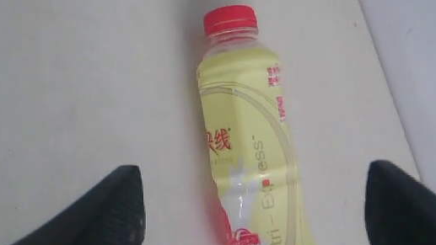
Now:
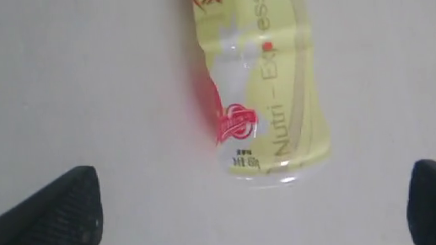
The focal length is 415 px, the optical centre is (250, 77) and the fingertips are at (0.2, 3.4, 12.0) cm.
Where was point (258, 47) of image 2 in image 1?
[259, 183]
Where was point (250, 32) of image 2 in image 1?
[252, 172]
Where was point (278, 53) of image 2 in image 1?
[274, 188]
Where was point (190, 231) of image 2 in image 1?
out of view
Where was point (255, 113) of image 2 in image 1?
[257, 236]
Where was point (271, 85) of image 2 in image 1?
[270, 213]
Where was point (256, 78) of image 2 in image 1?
[258, 207]
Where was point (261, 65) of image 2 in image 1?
[261, 197]
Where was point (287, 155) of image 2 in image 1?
out of view
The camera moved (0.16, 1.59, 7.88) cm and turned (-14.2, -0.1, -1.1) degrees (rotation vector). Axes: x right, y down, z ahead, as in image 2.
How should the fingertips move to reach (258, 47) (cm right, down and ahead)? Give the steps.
Match in image 1: (259, 183)
Lens distortion: small
With the camera's turn undone = (259, 183) rotated by (14.2, 0.1, 1.1) degrees = (258, 78)
Disparity in y = 78 - 47 = 31 px
Pixels from centre = 78 - 77 = 1 px
Depth = (focal length * move down - pixels from centre * move ahead) / disparity = (415 * 1.59 - 1 * 7.88) / 31 = (659.85 - 7.88) / 31 = 651.97 / 31 = 21.0 cm
Right of the camera = (x - centre x) * depth / focal length = (258 - 250) * 21.0 / 415 = 0.4 cm
Down from the camera = (y - centre y) * depth / focal length = (47 - 77) * 21.0 / 415 = -1.5 cm
Offset = (right, down, depth) - fingertips = (0.4, -1.5, 21.0) - (0.2, 3.4, 12.0) = (0.2, -4.9, 9.0) cm
Would the fingertips close on that exact spot? no
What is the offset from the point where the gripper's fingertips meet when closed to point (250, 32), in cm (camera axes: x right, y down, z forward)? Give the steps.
Match in image 1: (252, 172)
Lens distortion: small
With the camera's turn undone = (252, 172) rotated by (14.2, 0.1, 1.1) degrees = (252, 68)
Disparity in y = 68 - 32 = 36 px
Pixels from centre = 68 - 77 = -9 px
Depth = (focal length * move down - pixels from centre * move ahead) / disparity = (415 * 1.59 - (-9) * 7.88) / 36 = (659.85 - (-70.92)) / 36 = 730.77 / 36 = 20.3 cm
Right of the camera = (x - centre x) * depth / focal length = (250 - 250) * 20.3 / 415 = 0.0 cm
Down from the camera = (y - centre y) * depth / focal length = (32 - 77) * 20.3 / 415 = -2.2 cm
Offset = (right, down, depth) - fingertips = (0.0, -2.2, 20.3) - (0.2, 3.4, 12.0) = (-0.2, -5.6, 8.3) cm
Would the fingertips close on that exact spot? no
